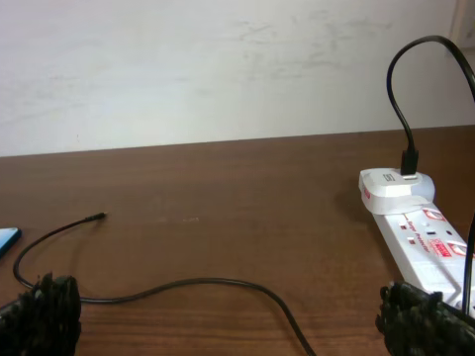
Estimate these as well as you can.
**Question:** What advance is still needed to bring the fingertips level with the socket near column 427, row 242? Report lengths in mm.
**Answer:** ~180 millimetres

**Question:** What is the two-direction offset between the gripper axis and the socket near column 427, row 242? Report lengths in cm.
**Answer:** 18.1 centimetres to the right, 11.2 centimetres down

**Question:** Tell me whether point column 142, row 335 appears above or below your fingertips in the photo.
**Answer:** below

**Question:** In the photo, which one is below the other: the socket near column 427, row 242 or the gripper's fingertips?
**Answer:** the gripper's fingertips

